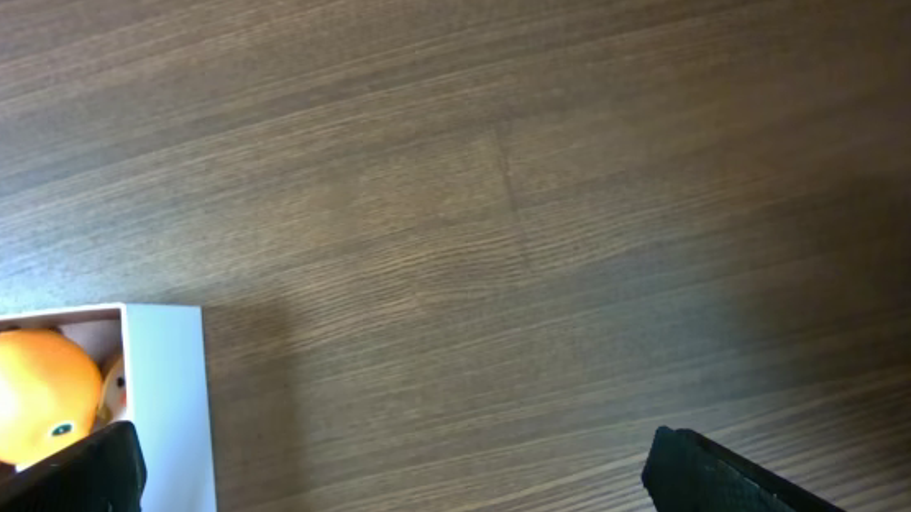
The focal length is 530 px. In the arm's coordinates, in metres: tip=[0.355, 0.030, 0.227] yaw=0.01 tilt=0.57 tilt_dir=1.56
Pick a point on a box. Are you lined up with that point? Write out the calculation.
Box: pixel (146, 330)
Where the gripper would land: (407, 363)
Error right in the picture: about -0.129 m
Error up in the picture: about 0.019 m
Picture right, in the arm's axes = (cos(yaw), sin(yaw)) = (cos(0.01), sin(0.01)) = (1.000, 0.010)
Picture up, in the arm's axes = (-sin(yaw), cos(yaw)) = (-0.010, 1.000)
Move = error right * picture right + error up * picture up = -0.129 * (1.000, 0.010) + 0.019 * (-0.010, 1.000) = (-0.129, 0.018) m
Goal = tip + move = (0.355, 0.030) + (-0.129, 0.018) = (0.226, 0.048) m
Distance to move = sqrt((-0.129)^2 + 0.018^2) = 0.130 m
Lined up (within 0.02 m)? 0.130 >= 0.02, so no
